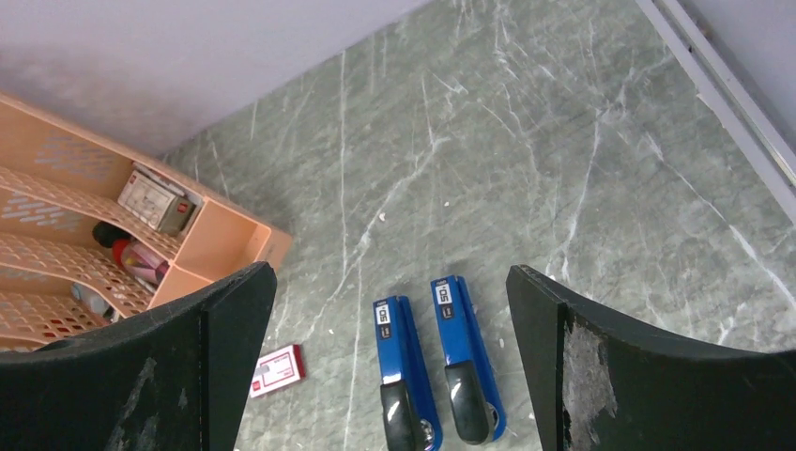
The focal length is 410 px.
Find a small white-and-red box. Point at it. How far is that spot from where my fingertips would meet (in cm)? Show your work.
Where the fingertips would meet: pixel (389, 274), depth ~ 14.9 cm
Small white-and-red box: pixel (280, 365), depth ~ 45.7 cm
Forward = object depth - fingertip depth = 45.7 - 14.9 = 30.8 cm
Right of the fingertips ~ -13.5 cm
Down from the fingertips ~ 14.1 cm
Distance = sqrt(forward**2 + right**2 + down**2) = sqrt(30.8**2 + (-13.5)**2 + 14.1**2) = 36.5 cm
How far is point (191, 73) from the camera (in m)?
0.53
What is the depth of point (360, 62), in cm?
54.1
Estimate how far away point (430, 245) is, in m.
0.44
